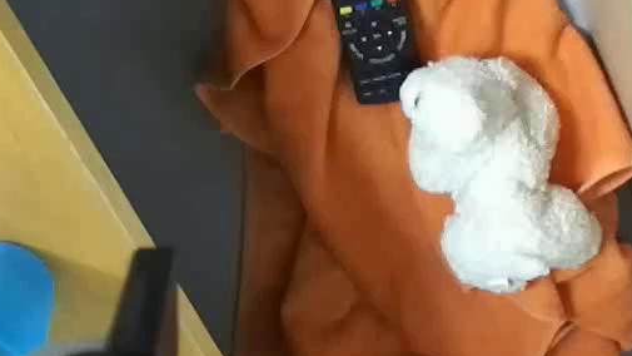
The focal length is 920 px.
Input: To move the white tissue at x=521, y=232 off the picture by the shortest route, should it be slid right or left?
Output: right
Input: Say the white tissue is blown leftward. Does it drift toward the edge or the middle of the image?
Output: the middle
